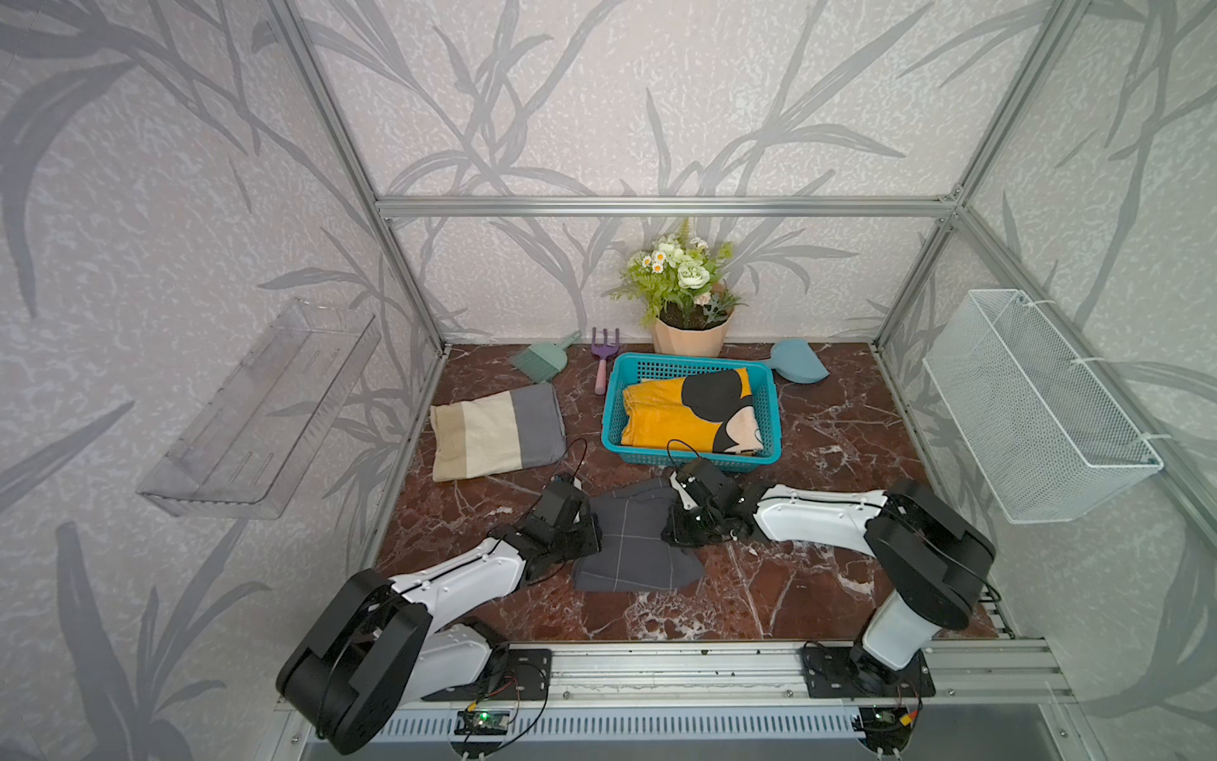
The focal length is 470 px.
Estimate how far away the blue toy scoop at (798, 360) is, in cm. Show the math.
Endpoints: (772, 345), (825, 376)
Physical size ≈ 15.4 cm
Size in the image = √((825 − 772)² + (376 − 345)²) = 61 px
Distance from the camera = focal length × physical size ÷ size in the image = 470 × 15.4 ÷ 61 = 118.7 cm
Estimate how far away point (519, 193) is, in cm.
95.7
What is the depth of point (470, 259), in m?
1.082
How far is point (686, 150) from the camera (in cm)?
90.5
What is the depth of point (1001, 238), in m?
0.877
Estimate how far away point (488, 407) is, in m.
1.067
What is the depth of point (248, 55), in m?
0.680
